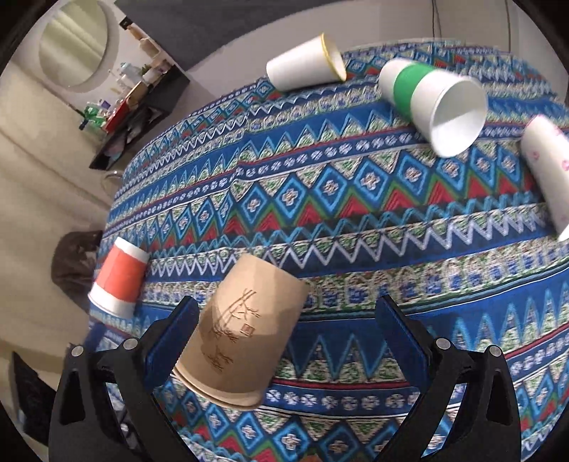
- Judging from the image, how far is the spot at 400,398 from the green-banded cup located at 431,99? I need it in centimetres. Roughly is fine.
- About 20 cm
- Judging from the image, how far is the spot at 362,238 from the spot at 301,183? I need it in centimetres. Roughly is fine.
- About 8 cm
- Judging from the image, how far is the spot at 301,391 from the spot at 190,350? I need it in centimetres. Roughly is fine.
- About 8 cm
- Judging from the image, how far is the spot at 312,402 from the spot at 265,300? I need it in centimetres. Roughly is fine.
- About 9 cm
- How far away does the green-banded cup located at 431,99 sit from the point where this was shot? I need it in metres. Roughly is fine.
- About 0.10 m
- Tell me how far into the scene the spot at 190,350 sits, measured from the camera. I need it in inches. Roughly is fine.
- About 4 in
